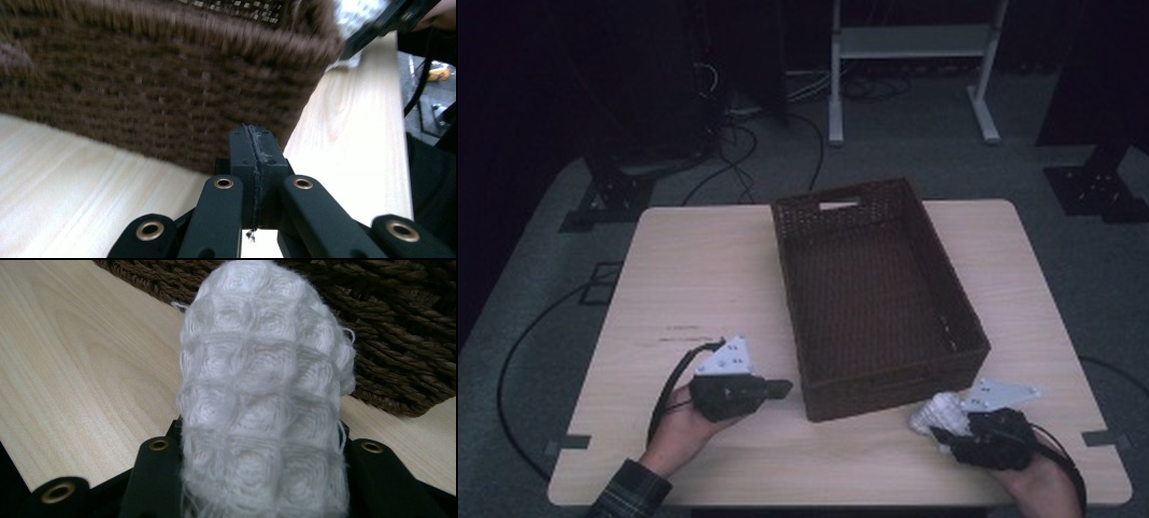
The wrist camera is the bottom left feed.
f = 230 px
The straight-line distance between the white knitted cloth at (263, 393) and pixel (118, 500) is 2.1 inches.
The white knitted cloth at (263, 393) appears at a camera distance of 2.5 inches.
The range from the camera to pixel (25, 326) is 6.4 inches.
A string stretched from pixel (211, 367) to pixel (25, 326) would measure 6.7 inches.
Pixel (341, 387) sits 3.1 inches from the camera.
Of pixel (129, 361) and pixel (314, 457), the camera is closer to pixel (314, 457).
